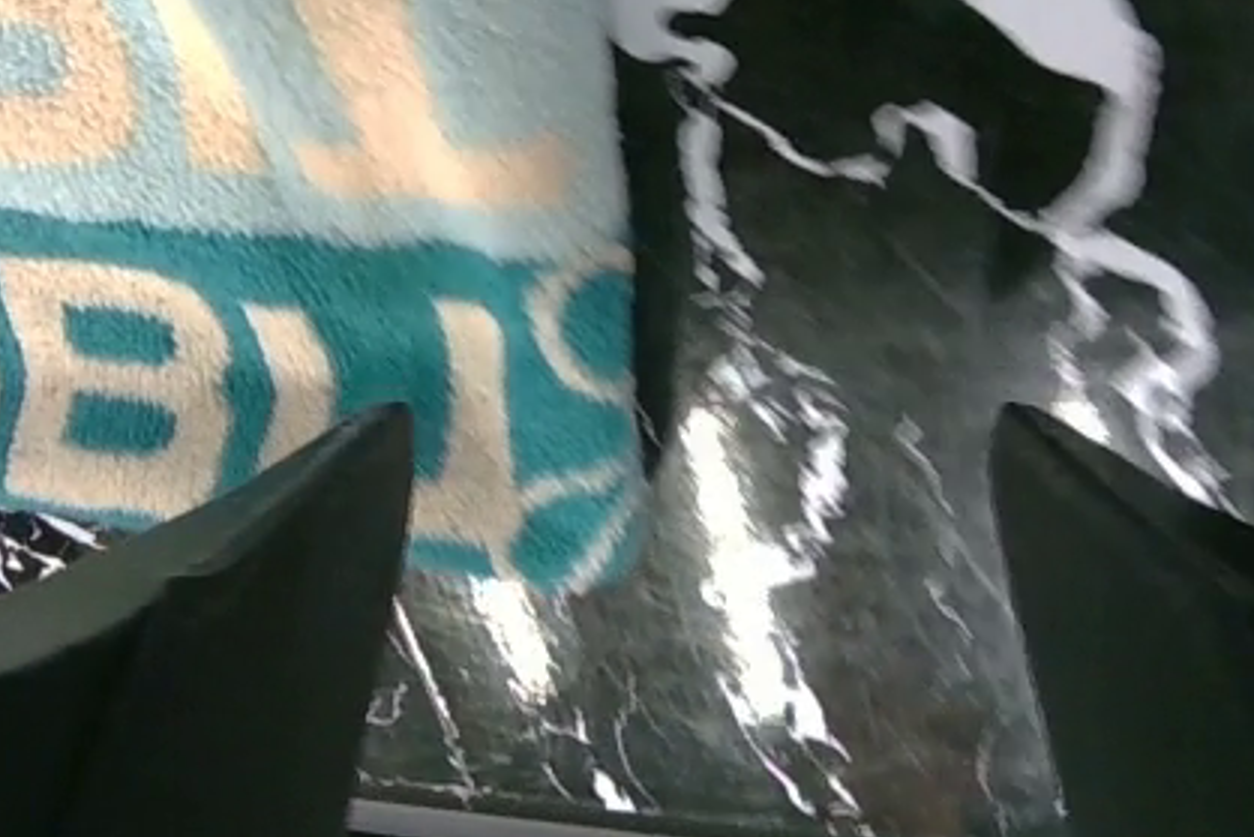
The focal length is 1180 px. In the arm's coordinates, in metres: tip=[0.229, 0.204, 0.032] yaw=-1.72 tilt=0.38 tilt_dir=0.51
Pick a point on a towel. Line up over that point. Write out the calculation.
Towel: at (178, 97)
Going straight down, the gripper lands at: (743, 325)
Offset right in the image ≈ -0.065 m
Offset up in the image ≈ 0.040 m
Image right, in the arm's axes = (cos(yaw), sin(yaw)) = (cos(-1.72), sin(-1.72)) = (-0.149, -0.989)
Image up, in the arm's axes = (-sin(yaw), cos(yaw)) = (0.989, -0.149)
Move = offset right · image right + offset up · image up = -0.065 · (-0.149, -0.989) + 0.040 · (0.989, -0.149) = (0.049, 0.058) m
New position = tip + move = (0.229, 0.204) + (0.049, 0.058) = (0.278, 0.262) m
Distance to move = √(0.049² + 0.058²) = 0.076 m
Already lined up (within 0.02 m)? 0.076 ≥ 0.02, so no
